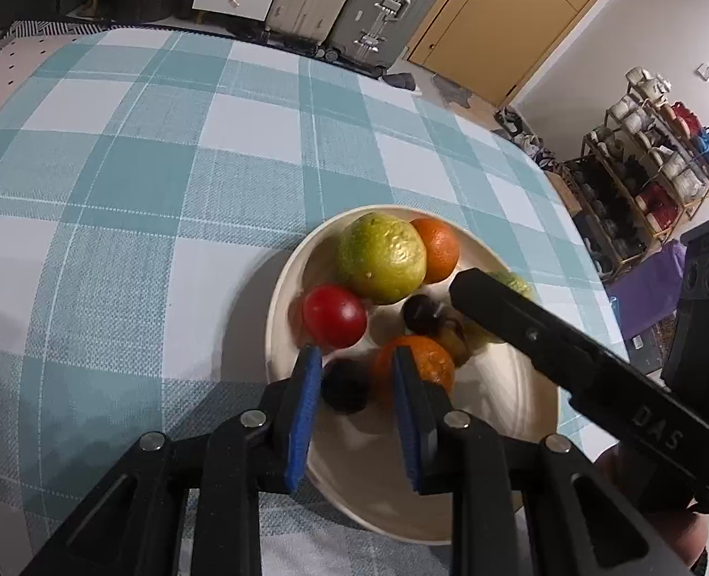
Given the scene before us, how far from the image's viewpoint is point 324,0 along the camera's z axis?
1039 mm

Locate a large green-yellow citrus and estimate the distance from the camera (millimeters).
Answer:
(381, 258), 152 millimeters

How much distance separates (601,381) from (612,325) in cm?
37.6

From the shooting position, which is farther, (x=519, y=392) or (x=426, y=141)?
(x=426, y=141)

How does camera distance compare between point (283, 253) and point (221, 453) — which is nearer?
point (221, 453)

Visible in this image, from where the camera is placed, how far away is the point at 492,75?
191.2cm

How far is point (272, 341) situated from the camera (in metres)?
0.133

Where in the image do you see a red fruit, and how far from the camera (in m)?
(334, 316), 0.150 m

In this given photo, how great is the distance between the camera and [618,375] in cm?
7.8

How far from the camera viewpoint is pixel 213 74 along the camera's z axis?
0.237 metres

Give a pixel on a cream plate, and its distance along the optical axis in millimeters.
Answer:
[497,395], 203 millimeters

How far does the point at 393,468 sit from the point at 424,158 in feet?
0.898

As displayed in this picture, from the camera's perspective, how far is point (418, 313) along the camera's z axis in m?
0.179

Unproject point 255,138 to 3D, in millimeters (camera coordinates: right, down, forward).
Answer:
(-73, -108, 222)

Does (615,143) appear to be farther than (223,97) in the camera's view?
Yes

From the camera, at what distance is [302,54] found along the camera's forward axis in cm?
122.3

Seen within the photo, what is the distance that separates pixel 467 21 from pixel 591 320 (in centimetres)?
212.8

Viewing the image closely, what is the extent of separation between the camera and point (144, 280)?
14.3 cm

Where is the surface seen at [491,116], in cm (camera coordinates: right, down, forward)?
(92.3, -114.0, 192.0)

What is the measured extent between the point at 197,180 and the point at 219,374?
0.384 feet
